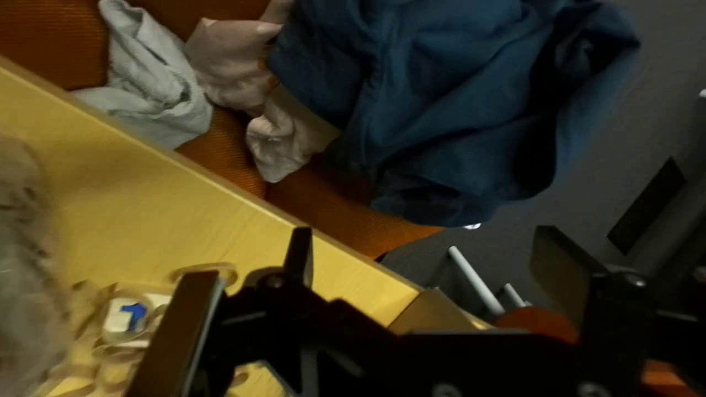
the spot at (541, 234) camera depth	149 millimetres
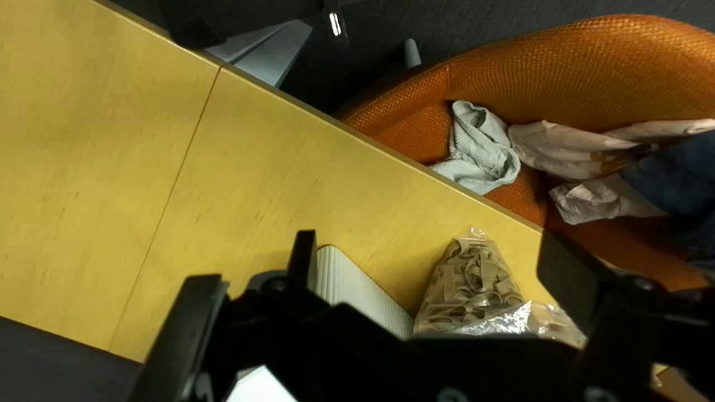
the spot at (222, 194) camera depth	495 millimetres
